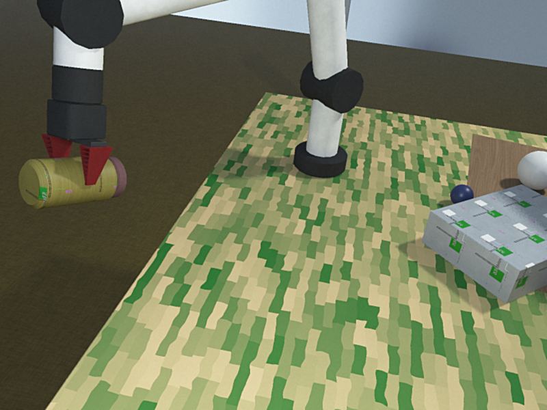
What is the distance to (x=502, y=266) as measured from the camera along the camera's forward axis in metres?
0.70

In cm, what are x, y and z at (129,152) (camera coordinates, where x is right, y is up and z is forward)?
(-72.1, 26.2, 261.8)

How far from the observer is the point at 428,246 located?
810 millimetres

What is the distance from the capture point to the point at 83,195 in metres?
0.69

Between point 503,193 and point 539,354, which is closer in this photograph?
point 539,354

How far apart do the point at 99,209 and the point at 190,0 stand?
160.8 centimetres

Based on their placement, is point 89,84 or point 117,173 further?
point 117,173

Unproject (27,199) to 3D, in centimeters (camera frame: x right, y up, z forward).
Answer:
(-31.0, 0.7, 65.9)

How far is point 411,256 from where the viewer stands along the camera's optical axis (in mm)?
785

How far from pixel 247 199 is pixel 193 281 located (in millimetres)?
232

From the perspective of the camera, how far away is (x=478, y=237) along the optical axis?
0.74 metres

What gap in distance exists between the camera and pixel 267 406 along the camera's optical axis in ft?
1.75

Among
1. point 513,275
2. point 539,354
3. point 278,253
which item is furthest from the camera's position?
point 278,253

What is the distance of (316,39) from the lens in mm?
855

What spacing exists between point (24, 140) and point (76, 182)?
7.273 ft

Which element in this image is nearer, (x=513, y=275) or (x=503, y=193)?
(x=513, y=275)

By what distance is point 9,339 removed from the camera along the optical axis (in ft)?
4.99

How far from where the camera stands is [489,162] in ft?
3.64

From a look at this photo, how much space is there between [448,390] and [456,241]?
252mm

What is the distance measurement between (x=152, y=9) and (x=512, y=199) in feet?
2.03

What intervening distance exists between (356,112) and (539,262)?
2.255 feet

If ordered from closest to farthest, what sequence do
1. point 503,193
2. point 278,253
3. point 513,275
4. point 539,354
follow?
point 539,354, point 513,275, point 278,253, point 503,193

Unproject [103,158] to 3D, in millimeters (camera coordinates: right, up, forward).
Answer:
(-218, 59, 671)
